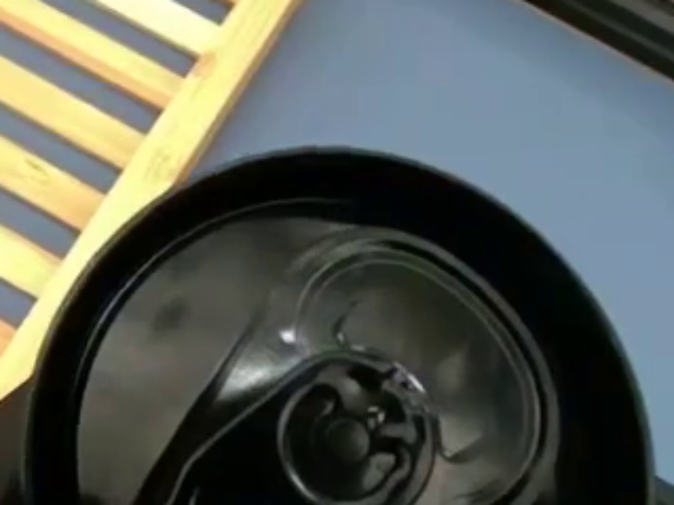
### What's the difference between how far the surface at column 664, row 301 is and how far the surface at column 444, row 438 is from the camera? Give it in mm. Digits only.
197

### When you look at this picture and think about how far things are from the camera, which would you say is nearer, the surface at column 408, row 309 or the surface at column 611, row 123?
surface at column 408, row 309

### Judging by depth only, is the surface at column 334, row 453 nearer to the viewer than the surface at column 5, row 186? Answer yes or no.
yes

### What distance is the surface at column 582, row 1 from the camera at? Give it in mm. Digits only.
303

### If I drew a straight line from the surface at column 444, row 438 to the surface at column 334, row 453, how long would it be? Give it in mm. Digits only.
13

